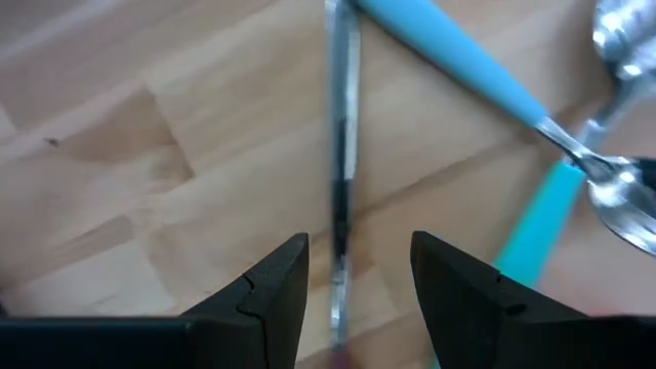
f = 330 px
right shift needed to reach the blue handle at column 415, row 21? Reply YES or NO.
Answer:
YES
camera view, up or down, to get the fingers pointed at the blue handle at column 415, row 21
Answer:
up
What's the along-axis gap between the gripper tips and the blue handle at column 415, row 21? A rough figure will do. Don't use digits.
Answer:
three centimetres
